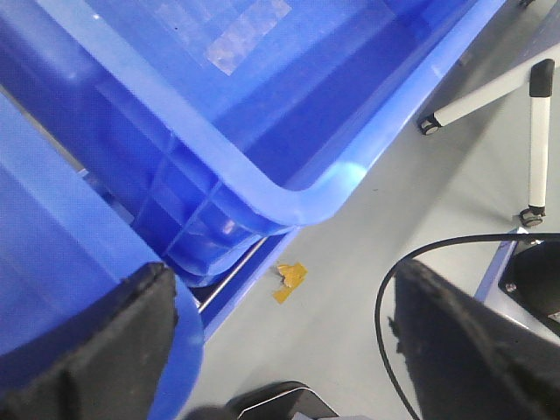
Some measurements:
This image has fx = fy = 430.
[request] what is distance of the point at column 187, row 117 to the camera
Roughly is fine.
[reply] 17 cm
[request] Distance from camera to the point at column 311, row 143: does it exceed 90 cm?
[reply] no
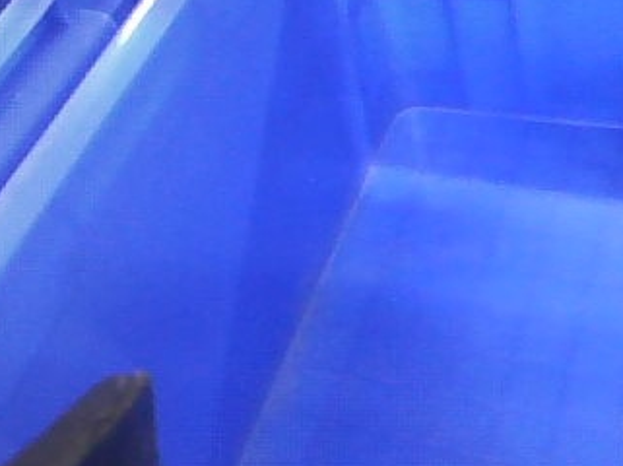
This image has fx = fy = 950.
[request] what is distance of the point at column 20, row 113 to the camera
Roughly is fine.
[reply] 32 cm
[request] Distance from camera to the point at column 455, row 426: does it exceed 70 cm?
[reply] no
